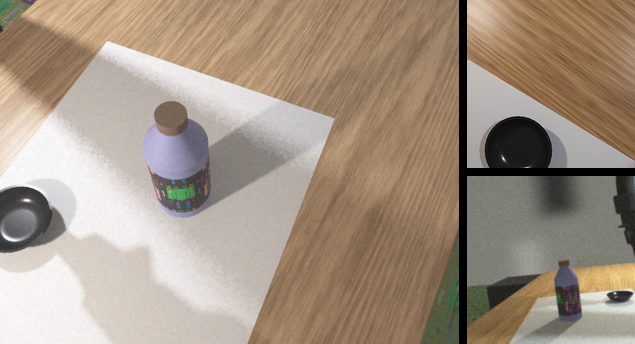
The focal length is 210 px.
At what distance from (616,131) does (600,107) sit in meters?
0.04

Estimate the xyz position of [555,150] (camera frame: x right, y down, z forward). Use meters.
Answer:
(0.006, 0.087, 0.279)

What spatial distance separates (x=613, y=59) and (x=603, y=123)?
3.27 inches

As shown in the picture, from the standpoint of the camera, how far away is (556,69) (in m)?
0.28

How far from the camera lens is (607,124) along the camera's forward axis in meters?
0.27

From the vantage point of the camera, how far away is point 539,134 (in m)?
0.28

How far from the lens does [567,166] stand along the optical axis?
10.89 inches

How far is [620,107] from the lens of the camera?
0.880 feet

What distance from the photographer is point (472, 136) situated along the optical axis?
0.973 feet

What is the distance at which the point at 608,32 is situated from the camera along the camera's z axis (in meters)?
0.27

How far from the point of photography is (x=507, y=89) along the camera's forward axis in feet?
0.95

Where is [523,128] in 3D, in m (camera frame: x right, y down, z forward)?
(-0.035, 0.058, 0.281)

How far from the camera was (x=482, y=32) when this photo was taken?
0.30 m

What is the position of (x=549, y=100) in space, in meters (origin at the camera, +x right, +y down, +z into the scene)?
(-0.001, 0.022, 0.282)
